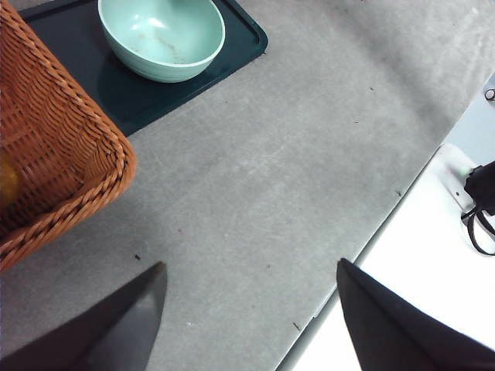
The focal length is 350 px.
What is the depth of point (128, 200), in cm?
31.8
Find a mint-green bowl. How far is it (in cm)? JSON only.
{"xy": [167, 40], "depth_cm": 39.9}
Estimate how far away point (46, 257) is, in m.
0.278
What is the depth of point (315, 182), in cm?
40.3
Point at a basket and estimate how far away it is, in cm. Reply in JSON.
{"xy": [73, 160], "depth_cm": 29.9}
